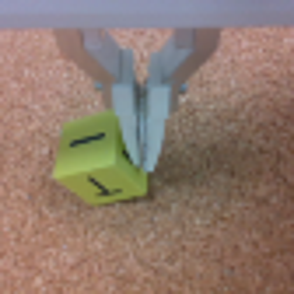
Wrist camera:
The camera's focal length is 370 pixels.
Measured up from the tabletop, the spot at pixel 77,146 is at 4 cm.
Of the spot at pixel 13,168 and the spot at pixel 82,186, the spot at pixel 13,168 is lower.
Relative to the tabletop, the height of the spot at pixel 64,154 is 4 cm.
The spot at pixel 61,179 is 3 cm above the tabletop.
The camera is 18 cm above the tabletop.
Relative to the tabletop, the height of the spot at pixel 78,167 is 4 cm.
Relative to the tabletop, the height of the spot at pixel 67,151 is 4 cm.
